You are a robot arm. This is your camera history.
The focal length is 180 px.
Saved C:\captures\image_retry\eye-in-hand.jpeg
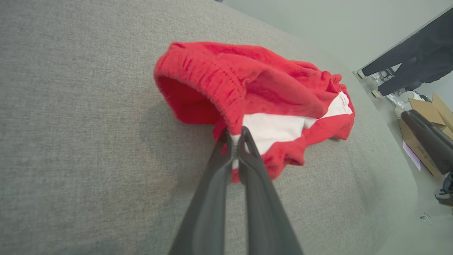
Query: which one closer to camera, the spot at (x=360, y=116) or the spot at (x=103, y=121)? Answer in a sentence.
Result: Comparing the spot at (x=360, y=116) with the spot at (x=103, y=121), the nearer to the camera is the spot at (x=103, y=121).
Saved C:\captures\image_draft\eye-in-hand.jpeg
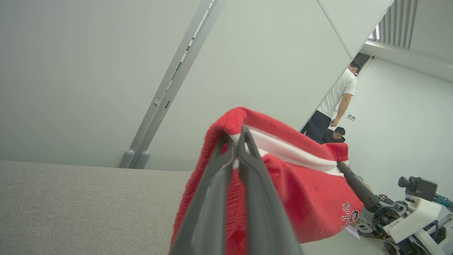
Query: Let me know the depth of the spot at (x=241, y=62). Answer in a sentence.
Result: The distance between the lens and the spot at (x=241, y=62) is 32.0 in.
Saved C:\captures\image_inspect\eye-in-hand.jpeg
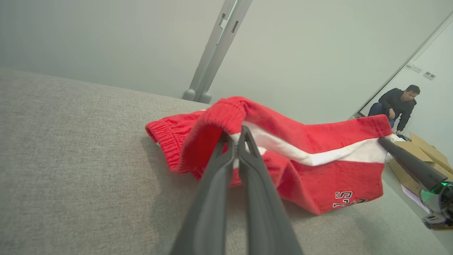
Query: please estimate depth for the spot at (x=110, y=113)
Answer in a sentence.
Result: The depth of the spot at (x=110, y=113) is 8.3 in.
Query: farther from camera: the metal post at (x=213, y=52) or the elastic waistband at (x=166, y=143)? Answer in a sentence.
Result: Comparing the metal post at (x=213, y=52) with the elastic waistband at (x=166, y=143), the object at greater depth is the metal post.
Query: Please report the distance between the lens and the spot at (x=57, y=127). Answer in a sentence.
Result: The range from the camera to the spot at (x=57, y=127) is 6.5 in.
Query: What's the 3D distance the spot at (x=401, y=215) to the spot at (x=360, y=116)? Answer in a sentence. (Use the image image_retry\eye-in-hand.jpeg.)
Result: The distance separating the spot at (x=401, y=215) and the spot at (x=360, y=116) is roughly 8.2 in.
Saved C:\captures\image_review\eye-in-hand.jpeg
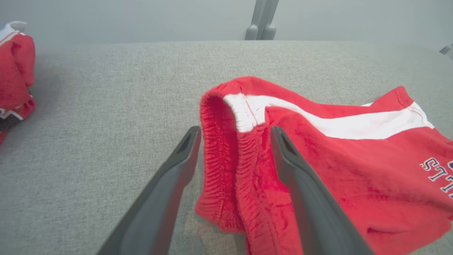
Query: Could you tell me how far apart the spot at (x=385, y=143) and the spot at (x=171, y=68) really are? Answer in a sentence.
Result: Taking depth into account, the spot at (x=385, y=143) and the spot at (x=171, y=68) are 10.7 in apart.
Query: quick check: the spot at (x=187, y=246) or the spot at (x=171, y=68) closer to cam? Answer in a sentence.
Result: When the spot at (x=187, y=246) and the spot at (x=171, y=68) are compared by distance to the camera, the closer is the spot at (x=187, y=246).
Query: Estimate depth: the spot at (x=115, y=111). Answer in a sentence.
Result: Measured from the camera, the spot at (x=115, y=111) is 7.5 in away.
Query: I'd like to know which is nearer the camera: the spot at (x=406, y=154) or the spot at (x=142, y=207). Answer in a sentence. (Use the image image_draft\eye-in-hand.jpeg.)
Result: Of the spot at (x=406, y=154) and the spot at (x=142, y=207), the lower depth value goes to the spot at (x=142, y=207).
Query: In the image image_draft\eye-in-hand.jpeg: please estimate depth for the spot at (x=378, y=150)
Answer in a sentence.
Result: The spot at (x=378, y=150) appears at a camera distance of 142.3 in.
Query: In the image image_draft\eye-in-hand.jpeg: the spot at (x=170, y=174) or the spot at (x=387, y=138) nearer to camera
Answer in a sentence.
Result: Of the spot at (x=170, y=174) and the spot at (x=387, y=138), the one in front from the camera's view is the spot at (x=170, y=174).
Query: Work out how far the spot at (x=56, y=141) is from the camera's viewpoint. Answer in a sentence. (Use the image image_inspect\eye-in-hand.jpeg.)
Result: The image puts the spot at (x=56, y=141) at a depth of 6.0 in.
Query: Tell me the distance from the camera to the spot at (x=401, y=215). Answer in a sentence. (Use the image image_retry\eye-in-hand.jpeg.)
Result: In camera coordinates, the spot at (x=401, y=215) has a depth of 12.7 in.
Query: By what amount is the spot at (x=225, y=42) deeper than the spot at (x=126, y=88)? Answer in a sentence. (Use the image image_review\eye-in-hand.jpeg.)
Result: With the spot at (x=126, y=88) set to zero depth, the spot at (x=225, y=42) sits at 3.3 in.
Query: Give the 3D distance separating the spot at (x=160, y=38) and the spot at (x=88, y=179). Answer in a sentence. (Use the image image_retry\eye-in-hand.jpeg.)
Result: distance from the spot at (x=160, y=38) to the spot at (x=88, y=179) is roughly 6.1 in
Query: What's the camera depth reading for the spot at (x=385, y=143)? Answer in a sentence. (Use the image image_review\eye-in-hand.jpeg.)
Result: Looking through the camera, the spot at (x=385, y=143) is about 7.3 in away.
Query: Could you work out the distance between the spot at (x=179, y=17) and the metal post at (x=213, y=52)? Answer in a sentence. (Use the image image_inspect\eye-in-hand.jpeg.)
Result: Taking depth into account, the spot at (x=179, y=17) and the metal post at (x=213, y=52) are 5.7 in apart.
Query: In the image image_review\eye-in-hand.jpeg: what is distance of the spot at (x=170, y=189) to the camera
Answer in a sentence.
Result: Seen from the camera, the spot at (x=170, y=189) lies at a depth of 2.8 in.
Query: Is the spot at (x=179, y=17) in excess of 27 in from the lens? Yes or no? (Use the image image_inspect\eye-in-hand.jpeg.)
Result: no
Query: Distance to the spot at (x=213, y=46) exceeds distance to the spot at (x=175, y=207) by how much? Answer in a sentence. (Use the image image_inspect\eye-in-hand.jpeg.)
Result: The distance from the camera to the spot at (x=213, y=46) exceeds that to the spot at (x=175, y=207) by 15.5 in.
